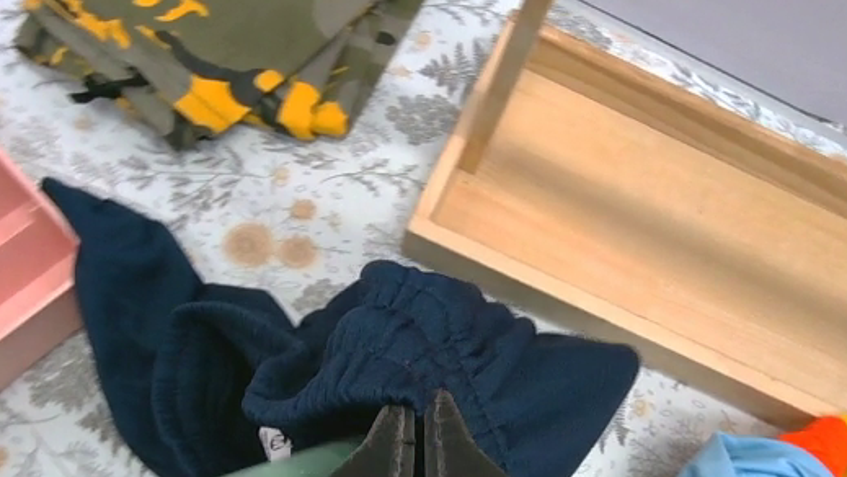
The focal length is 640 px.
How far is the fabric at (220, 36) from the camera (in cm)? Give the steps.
True span ≈ 32.6 cm
Edges: (17, 36), (402, 36)
Span in pixels = 402 - 17 = 385 px
Depth = focal length * true span / span in pixels = 640 * 32.6 / 385 = 54.2 cm
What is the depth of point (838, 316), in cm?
59.0
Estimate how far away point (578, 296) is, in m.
0.513
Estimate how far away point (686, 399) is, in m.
0.556
